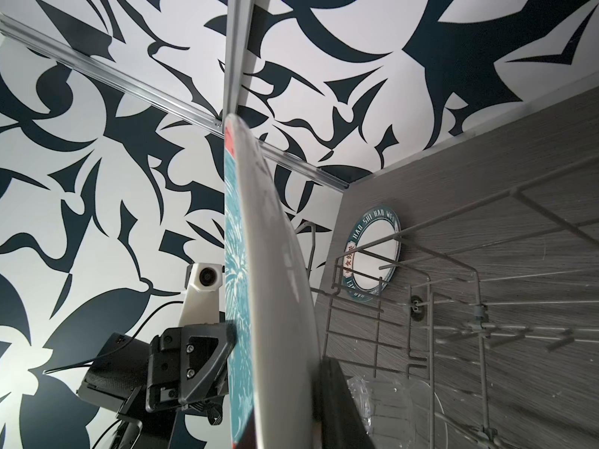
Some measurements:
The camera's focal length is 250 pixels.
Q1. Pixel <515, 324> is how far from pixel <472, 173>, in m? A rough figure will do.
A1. About 0.22 meters, straight-line.

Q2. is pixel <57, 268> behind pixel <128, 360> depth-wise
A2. yes

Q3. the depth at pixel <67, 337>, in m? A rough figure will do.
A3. Pixel <67, 337> sits about 0.63 meters away.

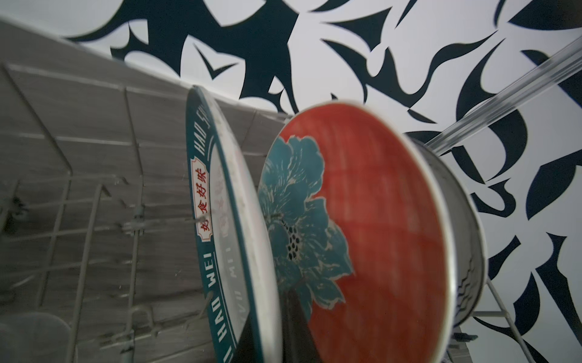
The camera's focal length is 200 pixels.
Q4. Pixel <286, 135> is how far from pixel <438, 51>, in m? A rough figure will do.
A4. About 0.38 meters, straight-line.

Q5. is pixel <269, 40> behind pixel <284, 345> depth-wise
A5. yes

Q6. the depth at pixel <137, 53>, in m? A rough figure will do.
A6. Pixel <137, 53> sits about 0.37 meters away.

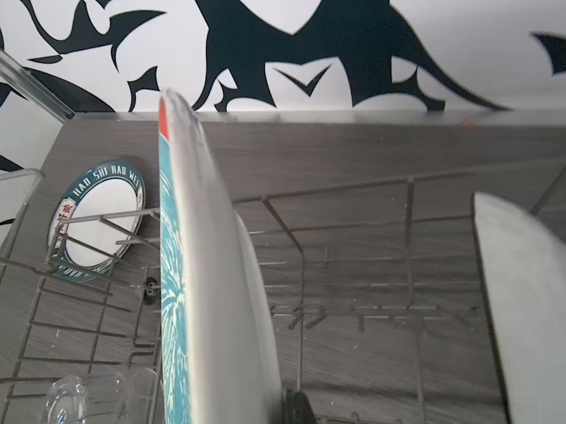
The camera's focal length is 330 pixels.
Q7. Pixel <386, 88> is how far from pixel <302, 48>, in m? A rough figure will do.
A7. About 0.12 meters, straight-line.

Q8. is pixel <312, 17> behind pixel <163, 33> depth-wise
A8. no

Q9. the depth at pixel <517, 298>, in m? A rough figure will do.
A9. Pixel <517, 298> sits about 0.13 meters away.

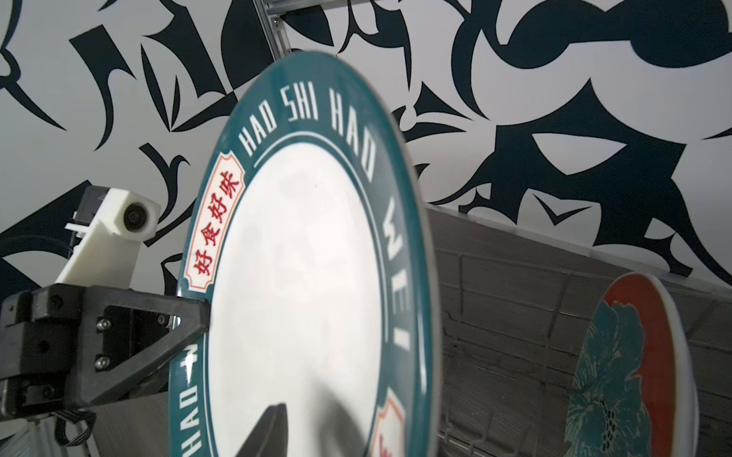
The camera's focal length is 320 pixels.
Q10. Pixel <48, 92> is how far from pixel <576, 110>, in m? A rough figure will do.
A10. About 0.79 meters, straight-line.

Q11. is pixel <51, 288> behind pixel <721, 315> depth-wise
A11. no

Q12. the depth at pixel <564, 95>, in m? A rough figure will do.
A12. Pixel <564, 95> sits about 0.47 meters away.

